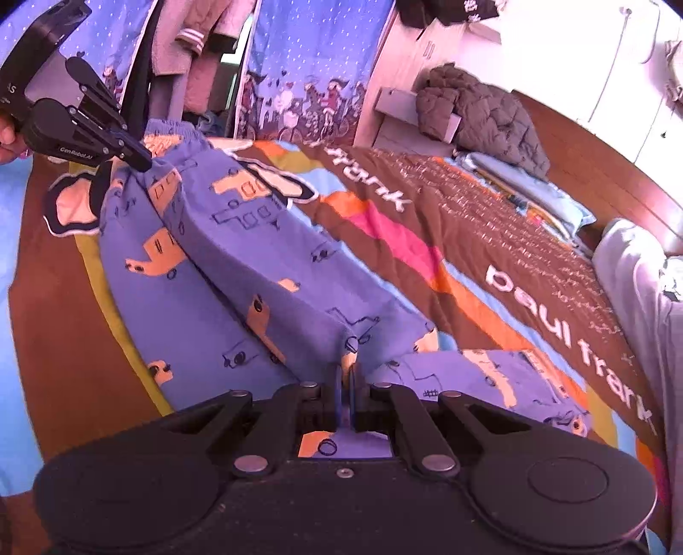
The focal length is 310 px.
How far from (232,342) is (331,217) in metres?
0.27

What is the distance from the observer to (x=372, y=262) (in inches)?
13.93

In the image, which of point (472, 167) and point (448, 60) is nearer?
point (472, 167)

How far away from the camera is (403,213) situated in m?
0.52

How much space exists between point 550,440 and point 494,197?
3.866 feet

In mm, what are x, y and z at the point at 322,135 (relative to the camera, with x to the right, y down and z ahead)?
(-86, -612, 1114)

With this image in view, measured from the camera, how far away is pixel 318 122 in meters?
1.07

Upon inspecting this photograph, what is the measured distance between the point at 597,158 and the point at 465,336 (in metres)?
1.68

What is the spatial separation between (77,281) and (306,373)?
0.18 meters

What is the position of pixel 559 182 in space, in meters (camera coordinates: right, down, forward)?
(1.141, -0.602, 1.347)

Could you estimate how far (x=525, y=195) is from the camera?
121.8 centimetres

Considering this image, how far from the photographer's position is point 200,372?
16.3 centimetres

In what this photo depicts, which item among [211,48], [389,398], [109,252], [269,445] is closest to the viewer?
[269,445]

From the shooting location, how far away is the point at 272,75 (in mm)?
830

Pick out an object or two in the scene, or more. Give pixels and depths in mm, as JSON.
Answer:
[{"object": "bed", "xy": [469, 222], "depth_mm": 636}, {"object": "wardrobe doors", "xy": [416, 55], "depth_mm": 1308}]

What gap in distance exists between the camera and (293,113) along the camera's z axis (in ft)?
3.22

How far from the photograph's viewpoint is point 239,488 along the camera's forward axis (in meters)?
0.05

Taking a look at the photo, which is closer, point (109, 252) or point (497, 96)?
point (109, 252)
